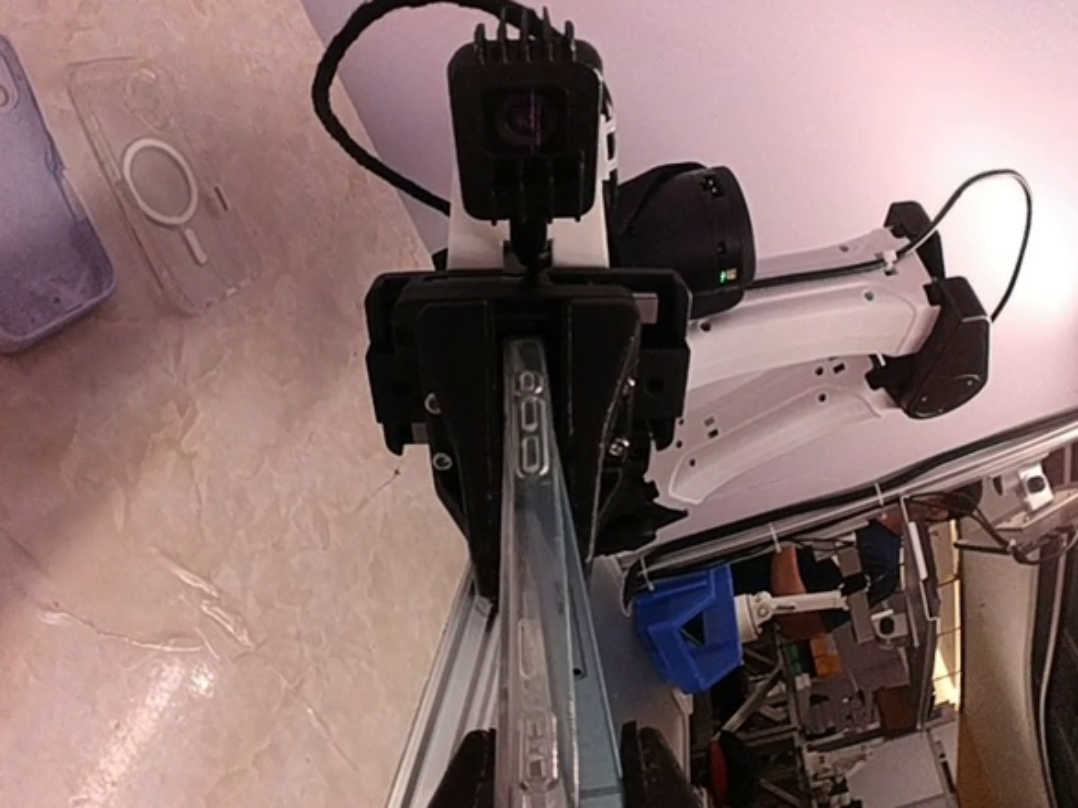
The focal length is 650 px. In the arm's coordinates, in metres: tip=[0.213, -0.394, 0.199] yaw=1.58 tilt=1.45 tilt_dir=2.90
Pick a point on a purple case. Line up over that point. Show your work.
Purple case: at (39, 269)
Going straight down, the gripper lands at: (46, 776)
Offset right in the picture ≈ -0.108 m
Offset up in the picture ≈ 0.163 m
Picture right, in the arm's axes = (cos(yaw), sin(yaw)) = (cos(1.58), sin(1.58)) = (-0.009, 1.000)
Picture up, in the arm's axes = (-sin(yaw), cos(yaw)) = (-1.000, -0.009)
Move = offset right × picture right + offset up × picture up = -0.108 × (-0.009, 1.000) + 0.163 × (-1.000, -0.009) = (-0.162, -0.109) m
Goal = tip + move = (0.213, -0.394) + (-0.162, -0.109) = (0.051, -0.503) m
Distance to move = √((-0.162)² + (-0.109)²) = 0.195 m
Lined up before moving (within 0.02 m)? 0.195 ≥ 0.02, so no
